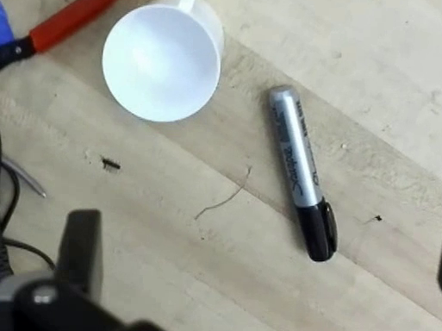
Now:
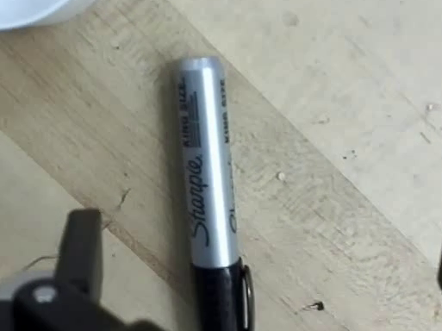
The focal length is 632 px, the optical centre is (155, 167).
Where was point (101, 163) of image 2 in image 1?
[233, 152]
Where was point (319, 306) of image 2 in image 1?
[378, 218]
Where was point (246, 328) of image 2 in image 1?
[332, 237]
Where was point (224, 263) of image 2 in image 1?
[313, 203]
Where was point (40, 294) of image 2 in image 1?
on the gripper
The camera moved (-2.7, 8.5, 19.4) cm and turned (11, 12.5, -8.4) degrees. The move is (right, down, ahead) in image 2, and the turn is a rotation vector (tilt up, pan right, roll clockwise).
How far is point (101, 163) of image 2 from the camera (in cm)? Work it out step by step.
Match in image 1: (233, 152)
Lens distortion: small
Without the rotation = (233, 152) rotated by (-11, -12.5, 8.4) degrees = (87, 276)
Parallax in y = 276 - 163 = 113 px
Pixels from centre = 276 - 167 = 109 px
Depth = (focal length * move down - pixels from centre * move ahead) / parallax = (632 * 8.5 - 109 * 19.4) / 113 = (5372 - 2114.6) / 113 = 3257.4 / 113 = 28.8 cm
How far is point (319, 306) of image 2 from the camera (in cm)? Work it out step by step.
Match in image 1: (378, 218)
Lens distortion: small
Without the rotation = (378, 218) rotated by (-11, -12.5, 8.4) degrees = (219, 360)
Parallax in x = 219 - 319 = -100 px
Pixels from centre = 219 - 155 = 64 px
Depth = (focal length * move right - pixels from centre * move ahead) / parallax = (632 * (-2.7) - 64 * 19.4) / (-100) = (-1706.4 - 1241.6) / (-100) = -2948 / (-100) = 29.5 cm
